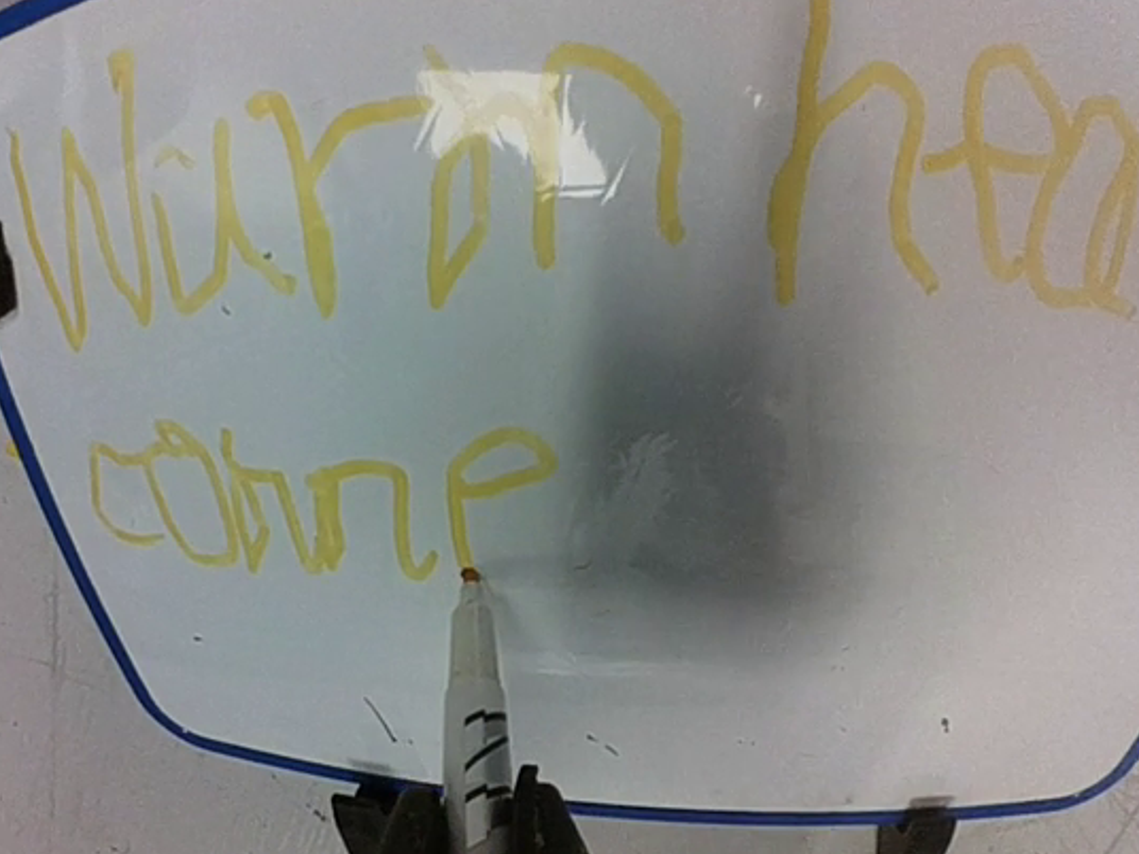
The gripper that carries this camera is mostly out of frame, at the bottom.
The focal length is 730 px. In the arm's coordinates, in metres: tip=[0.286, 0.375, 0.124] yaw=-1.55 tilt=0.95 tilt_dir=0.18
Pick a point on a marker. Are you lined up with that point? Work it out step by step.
Marker: pixel (479, 772)
Going straight down, the gripper lands at: (566, 802)
Gap right in the image: about -0.001 m
Gap up in the image: about 0.006 m
Image right, in the arm's axes = (cos(yaw), sin(yaw)) = (cos(-1.55), sin(-1.55)) = (0.021, -1.000)
Image up, in the arm's axes = (-sin(yaw), cos(yaw)) = (1.000, 0.021)
Move = gap right * image right + gap up * image up = -0.001 * (0.021, -1.000) + 0.006 * (1.000, 0.021) = (0.006, 0.001) m
Target = tip + move = (0.286, 0.375) + (0.006, 0.001) = (0.292, 0.376) m
Length of the move = sqrt(0.006^2 + 0.001^2) = 0.006 m
Lined up (within 0.02 m)? 0.006 < 0.02, so yes
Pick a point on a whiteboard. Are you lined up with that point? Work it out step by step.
Whiteboard: pixel (695, 287)
Going straight down, the gripper lands at: (566, 802)
Gap right in the image: about 0.037 m
Gap up in the image: about 0.073 m
Image right, in the arm's axes = (cos(yaw), sin(yaw)) = (cos(-1.55), sin(-1.55)) = (0.021, -1.000)
Image up, in the arm's axes = (-sin(yaw), cos(yaw)) = (1.000, 0.021)
Move = gap right * image right + gap up * image up = 0.037 * (0.021, -1.000) + 0.073 * (1.000, 0.021) = (0.074, -0.035) m
Target = tip + move = (0.286, 0.375) + (0.074, -0.035) = (0.360, 0.340) m
Length of the move = sqrt(0.074^2 + (-0.035)^2) = 0.082 m
Lined up (within 0.02 m)? 0.082 >= 0.02, so no
